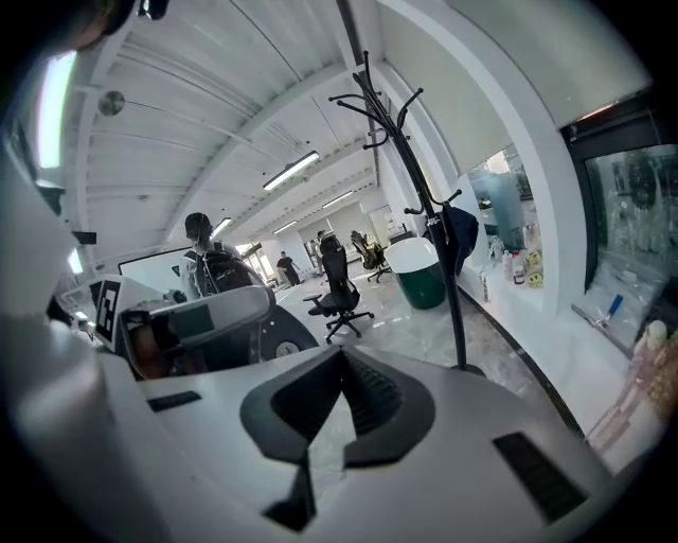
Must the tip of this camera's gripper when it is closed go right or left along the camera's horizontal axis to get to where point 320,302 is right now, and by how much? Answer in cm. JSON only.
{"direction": "left", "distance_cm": 21.4}

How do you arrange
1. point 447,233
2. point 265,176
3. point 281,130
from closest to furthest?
point 447,233
point 281,130
point 265,176

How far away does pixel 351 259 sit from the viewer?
4450 mm

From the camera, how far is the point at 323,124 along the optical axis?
2075mm

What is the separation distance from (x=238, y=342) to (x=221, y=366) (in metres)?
0.030

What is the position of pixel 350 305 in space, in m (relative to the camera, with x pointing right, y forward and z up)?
(0.118, 1.753, -0.425)

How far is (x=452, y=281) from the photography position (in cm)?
59.9

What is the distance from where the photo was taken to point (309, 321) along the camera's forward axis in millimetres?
2717

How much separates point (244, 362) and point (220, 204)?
13.395 feet

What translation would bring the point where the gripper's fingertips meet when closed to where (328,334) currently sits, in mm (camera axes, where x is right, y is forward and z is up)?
(-126, 1802, -780)

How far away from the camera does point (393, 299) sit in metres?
2.224

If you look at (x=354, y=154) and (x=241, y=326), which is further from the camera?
(x=354, y=154)

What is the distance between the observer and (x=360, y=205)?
4123 mm

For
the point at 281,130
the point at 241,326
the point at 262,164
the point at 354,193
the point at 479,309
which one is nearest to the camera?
the point at 241,326

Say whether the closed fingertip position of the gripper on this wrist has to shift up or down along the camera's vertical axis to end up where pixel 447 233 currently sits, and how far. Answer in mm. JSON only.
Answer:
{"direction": "up", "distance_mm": 192}

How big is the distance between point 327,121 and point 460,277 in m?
2.917

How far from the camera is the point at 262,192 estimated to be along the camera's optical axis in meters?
3.431

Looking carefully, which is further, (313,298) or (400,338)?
(313,298)

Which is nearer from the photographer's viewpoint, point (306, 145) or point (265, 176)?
point (306, 145)

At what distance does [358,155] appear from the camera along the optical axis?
11.092ft

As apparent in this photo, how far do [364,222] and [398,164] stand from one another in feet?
5.797

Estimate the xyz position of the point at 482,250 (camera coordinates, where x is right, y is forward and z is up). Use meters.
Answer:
(1.228, 1.102, 0.147)

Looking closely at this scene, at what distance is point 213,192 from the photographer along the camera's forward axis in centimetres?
242.9

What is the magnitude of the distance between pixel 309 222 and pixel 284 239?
89.1cm

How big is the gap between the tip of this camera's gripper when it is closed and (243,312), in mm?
71

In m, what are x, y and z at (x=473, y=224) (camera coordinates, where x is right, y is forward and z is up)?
(0.503, 0.490, 0.164)

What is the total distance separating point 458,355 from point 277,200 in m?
4.587
